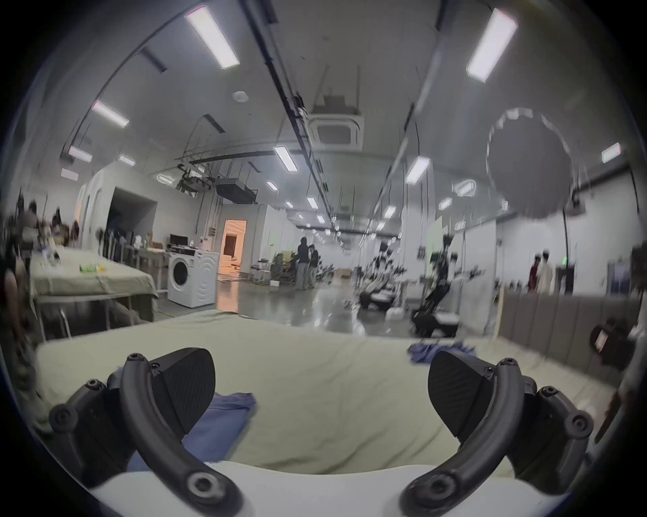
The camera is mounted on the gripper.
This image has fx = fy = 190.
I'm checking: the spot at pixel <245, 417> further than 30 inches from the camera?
No.

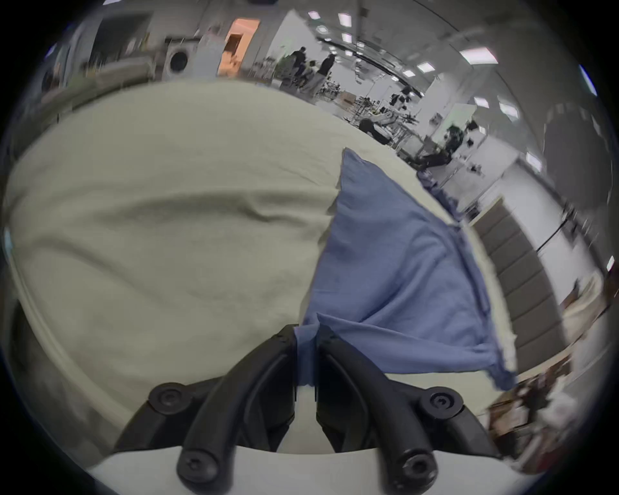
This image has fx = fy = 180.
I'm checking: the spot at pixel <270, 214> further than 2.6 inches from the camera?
Yes.

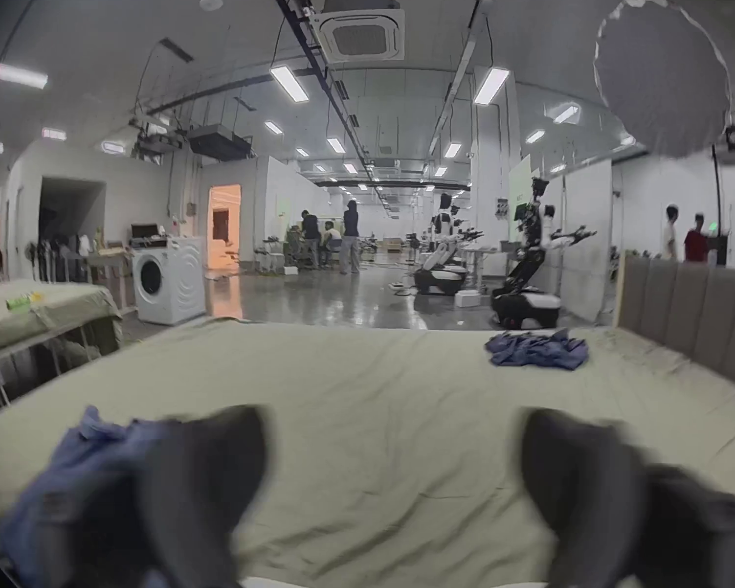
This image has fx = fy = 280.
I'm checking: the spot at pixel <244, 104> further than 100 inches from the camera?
Yes.

